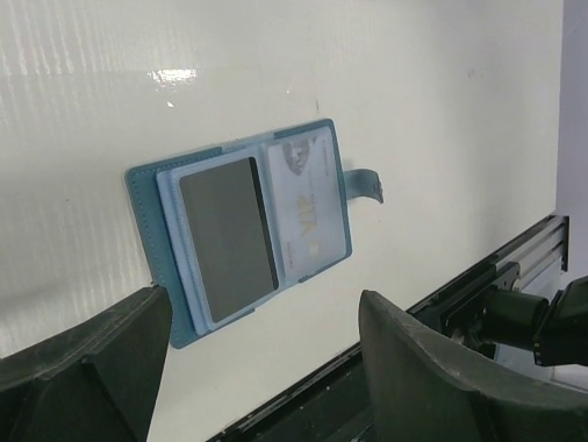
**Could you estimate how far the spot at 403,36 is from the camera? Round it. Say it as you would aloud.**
fifteen inches

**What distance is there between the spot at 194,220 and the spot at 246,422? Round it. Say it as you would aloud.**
six inches

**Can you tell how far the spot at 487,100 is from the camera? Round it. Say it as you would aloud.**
twenty inches

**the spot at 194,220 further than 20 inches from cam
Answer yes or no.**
no

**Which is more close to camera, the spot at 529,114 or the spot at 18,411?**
the spot at 18,411

